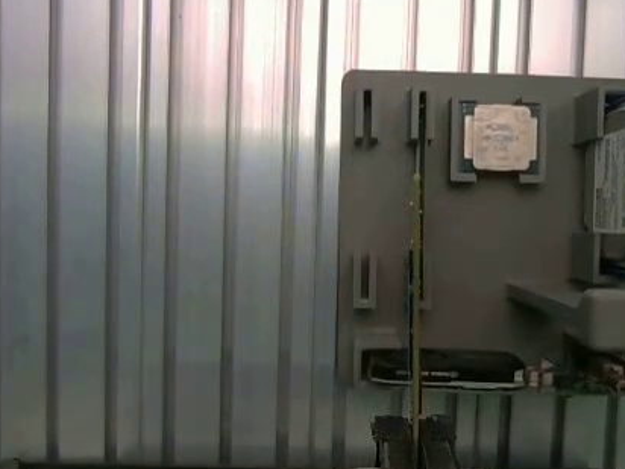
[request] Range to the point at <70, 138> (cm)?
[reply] 42.5 centimetres
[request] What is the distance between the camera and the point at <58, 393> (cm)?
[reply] 42.6 centimetres
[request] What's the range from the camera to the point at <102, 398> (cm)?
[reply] 42.5 centimetres
